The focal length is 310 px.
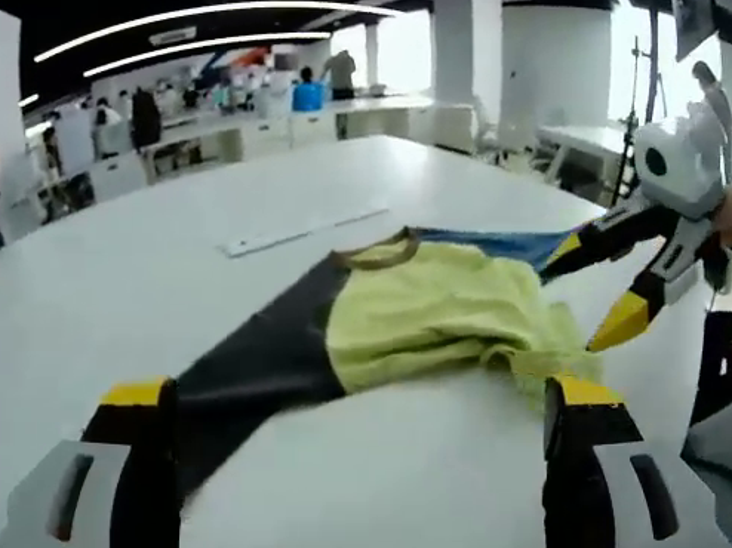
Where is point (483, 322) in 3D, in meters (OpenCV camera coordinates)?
(0.097, 0.041, 0.246)

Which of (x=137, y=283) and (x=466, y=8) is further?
(x=466, y=8)

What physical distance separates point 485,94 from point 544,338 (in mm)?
4472

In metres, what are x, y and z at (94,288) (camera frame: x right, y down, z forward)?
(-0.430, 0.033, 0.360)

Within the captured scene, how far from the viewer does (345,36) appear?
5304 millimetres

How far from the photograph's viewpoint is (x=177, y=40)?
3799mm

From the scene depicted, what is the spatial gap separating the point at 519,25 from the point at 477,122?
241.9 cm

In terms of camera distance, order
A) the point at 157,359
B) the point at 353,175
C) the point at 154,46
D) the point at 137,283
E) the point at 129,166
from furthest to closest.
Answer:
the point at 154,46 → the point at 129,166 → the point at 353,175 → the point at 137,283 → the point at 157,359

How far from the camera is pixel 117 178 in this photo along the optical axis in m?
1.504

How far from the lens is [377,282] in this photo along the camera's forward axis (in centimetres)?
36.9

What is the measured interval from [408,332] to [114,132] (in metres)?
2.270

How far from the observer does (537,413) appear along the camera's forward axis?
0.708 ft

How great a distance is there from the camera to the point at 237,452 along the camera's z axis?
19.8cm

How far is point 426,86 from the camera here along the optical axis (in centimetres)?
452.6

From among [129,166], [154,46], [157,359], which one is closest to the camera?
[157,359]

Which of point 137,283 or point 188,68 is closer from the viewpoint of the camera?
point 137,283

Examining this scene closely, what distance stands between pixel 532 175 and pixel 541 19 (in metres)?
3.383

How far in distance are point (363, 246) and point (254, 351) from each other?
0.745 feet

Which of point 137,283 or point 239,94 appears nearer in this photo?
point 137,283

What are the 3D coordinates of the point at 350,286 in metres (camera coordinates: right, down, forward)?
(-0.018, 0.015, 0.365)

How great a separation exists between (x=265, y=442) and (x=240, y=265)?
0.266m

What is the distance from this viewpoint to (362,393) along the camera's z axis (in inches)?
9.80

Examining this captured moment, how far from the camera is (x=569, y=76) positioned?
312.4 cm
